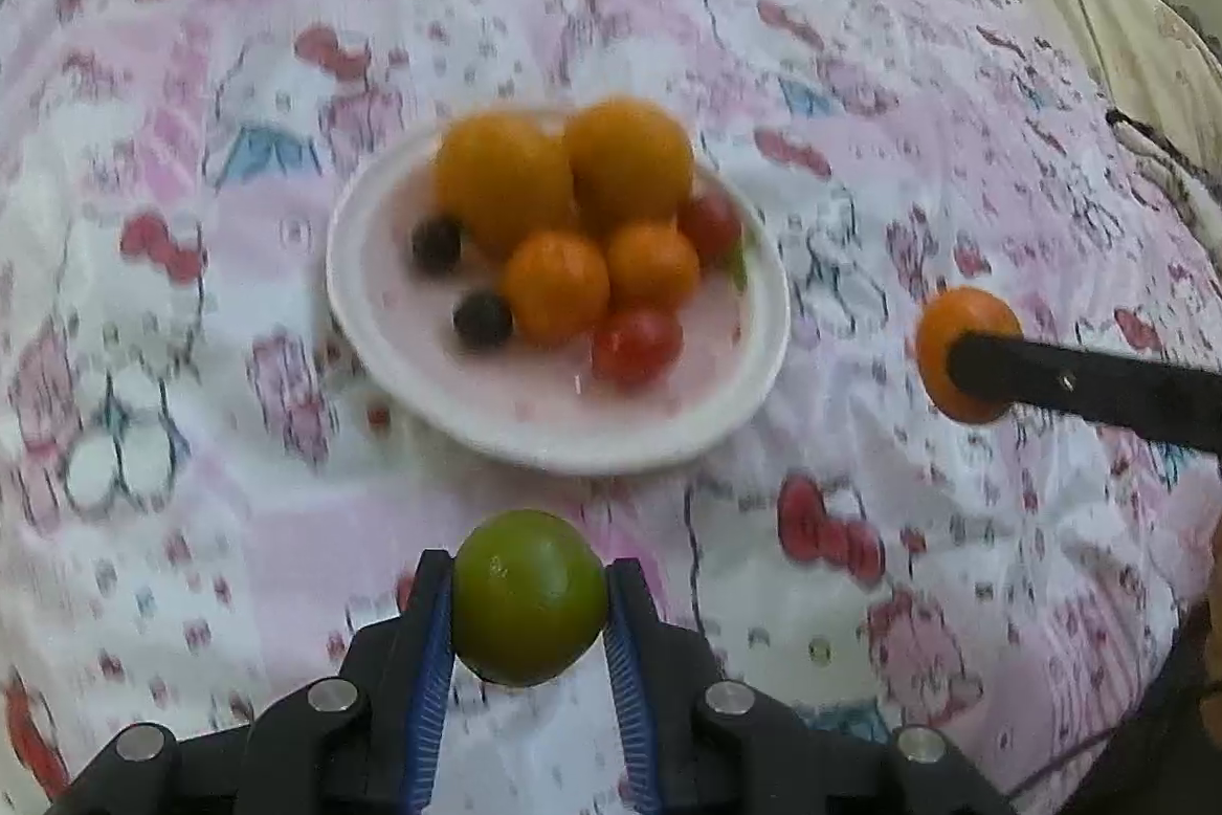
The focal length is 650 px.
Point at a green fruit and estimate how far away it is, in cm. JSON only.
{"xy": [529, 597], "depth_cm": 10.6}
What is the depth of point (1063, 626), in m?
0.226
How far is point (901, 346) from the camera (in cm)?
27.8
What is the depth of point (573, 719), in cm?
20.2
